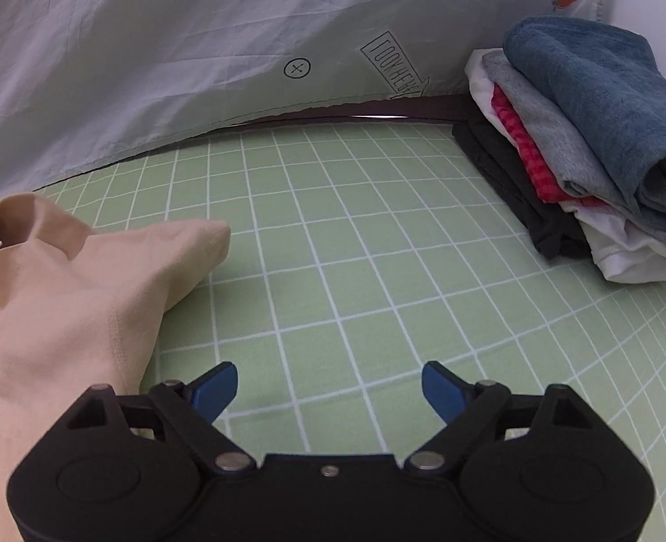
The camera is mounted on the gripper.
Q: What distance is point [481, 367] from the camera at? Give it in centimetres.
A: 18.7
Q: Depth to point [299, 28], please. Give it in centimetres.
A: 26.4
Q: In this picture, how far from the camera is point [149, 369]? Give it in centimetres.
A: 17.0
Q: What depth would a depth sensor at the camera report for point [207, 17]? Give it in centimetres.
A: 24.7
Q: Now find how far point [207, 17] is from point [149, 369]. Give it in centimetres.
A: 32.9
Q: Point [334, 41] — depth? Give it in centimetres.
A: 28.1
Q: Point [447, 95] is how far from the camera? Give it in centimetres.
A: 41.3
